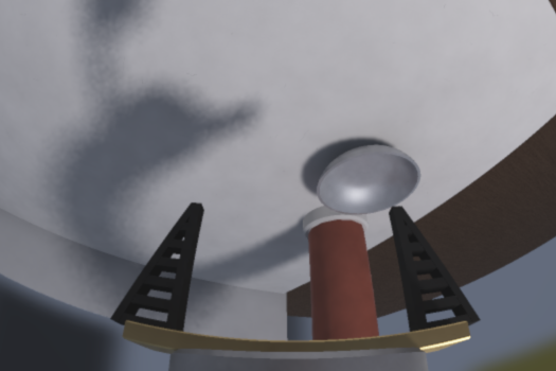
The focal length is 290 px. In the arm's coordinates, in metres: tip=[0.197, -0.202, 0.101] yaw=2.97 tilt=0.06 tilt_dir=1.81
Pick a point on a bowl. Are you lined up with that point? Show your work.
Bowl: at (368, 180)
Spot straight below the gripper: (293, 44)
Error right in the picture ≈ 0.090 m
Error up in the picture ≈ -0.160 m
Picture right, in the arm's axes = (cos(yaw), sin(yaw)) = (cos(2.97), sin(2.97)) = (-0.985, 0.171)
Picture up, in the arm's axes = (-sin(yaw), cos(yaw)) = (-0.171, -0.985)
Move = error right × picture right + error up × picture up = 0.090 × (-0.985, 0.171) + (-0.160) × (-0.171, -0.985) = (-0.061, 0.173) m
Goal = tip + move = (0.197, -0.202) + (-0.061, 0.173) = (0.136, -0.029) m
Length of the move = √((-0.061)² + 0.173²) = 0.183 m
Lined up (within 0.02 m)? 0.183 ≥ 0.02, so no
